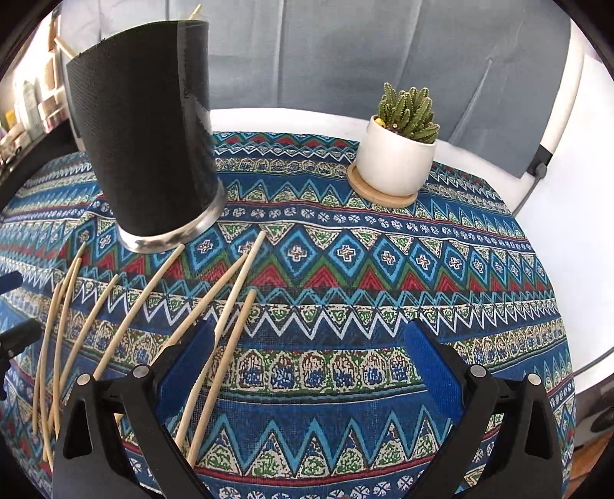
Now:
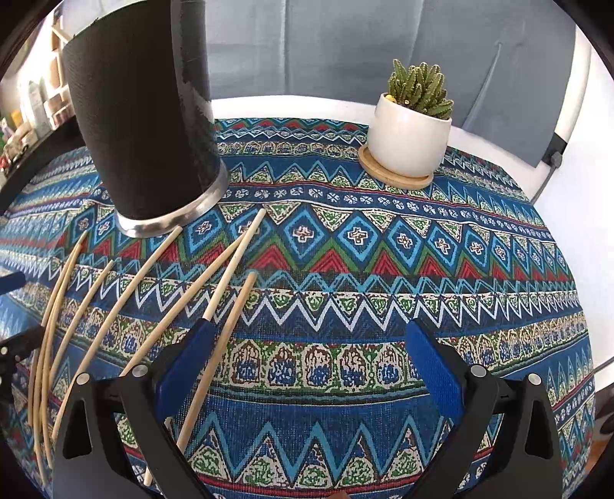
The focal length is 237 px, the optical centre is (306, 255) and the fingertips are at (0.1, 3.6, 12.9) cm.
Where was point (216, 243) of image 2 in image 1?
[218, 262]
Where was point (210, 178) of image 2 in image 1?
[209, 197]
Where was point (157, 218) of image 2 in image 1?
[159, 236]
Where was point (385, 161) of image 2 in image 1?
[373, 181]
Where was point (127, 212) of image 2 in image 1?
[130, 228]
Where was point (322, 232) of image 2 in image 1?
[314, 251]
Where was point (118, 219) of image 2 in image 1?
[120, 233]
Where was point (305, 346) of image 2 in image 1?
[302, 353]
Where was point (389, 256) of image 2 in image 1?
[374, 272]
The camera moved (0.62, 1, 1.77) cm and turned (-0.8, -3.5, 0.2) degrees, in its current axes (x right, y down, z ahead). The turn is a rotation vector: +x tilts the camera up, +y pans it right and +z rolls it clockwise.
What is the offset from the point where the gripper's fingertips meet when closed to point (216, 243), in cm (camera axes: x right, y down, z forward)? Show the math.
Match in image 1: (218, 262)
Lens distortion: small
Corrected for the turn = (218, 262) rotated by (0.8, 3.5, -0.2) degrees = (234, 259)
Disparity in x = 234 − 216 = 18 px
Pixels from centre = 234 − 306 = -72 px
Depth = (focal length × move right − pixels from centre × move ahead) / disparity = (237 × 0.62 − (-72) × 1.77) / 18 = (146.94 − (-127.44)) / 18 = 274.38 / 18 = 15.2 cm
Right of the camera ≈ -6.1 cm
Down from the camera ≈ -0.8 cm
From the fingertips = (right, down, depth) − fingertips = (-6.1, -0.8, 15.2) − (0.1, 3.6, 12.9) = (-6.2, -4.4, 2.3) cm
Would the fingertips close on that exact spot? no
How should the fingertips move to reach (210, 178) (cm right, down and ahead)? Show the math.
Match in image 1: (209, 197)
Lens distortion: too large to triangulate
Depth by eye ≈ 16.9 cm
Right of the camera ≈ -7.5 cm
Down from the camera ≈ -6.1 cm
From the fingertips = (right, down, depth) − fingertips = (-7.5, -6.1, 16.9) − (0.1, 3.6, 12.9) = (-7.6, -9.7, 4.0) cm
Would the fingertips close on that exact spot? no
